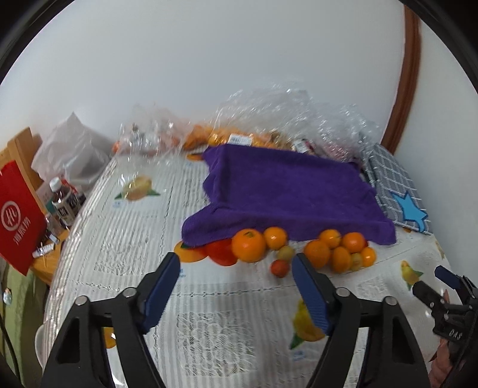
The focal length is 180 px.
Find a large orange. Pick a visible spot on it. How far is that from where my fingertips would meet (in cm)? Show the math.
Where the fingertips would meet: pixel (235, 254), depth ≈ 13.1 cm
Large orange: pixel (248, 245), depth ≈ 21.5 cm
Forward = object depth − fingertip depth = 21.5 − 13.1 = 8.4 cm
Right of the fingertips ≈ 1.5 cm
Down from the fingertips ≈ 1.1 cm
Total distance = √(forward² + right² + down²) = √(8.4² + 1.5² + 1.1²) = 8.6 cm
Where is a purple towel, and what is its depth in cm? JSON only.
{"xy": [259, 189], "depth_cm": 33.3}
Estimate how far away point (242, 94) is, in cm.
40.6
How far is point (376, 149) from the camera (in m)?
0.43
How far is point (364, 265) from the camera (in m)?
0.23
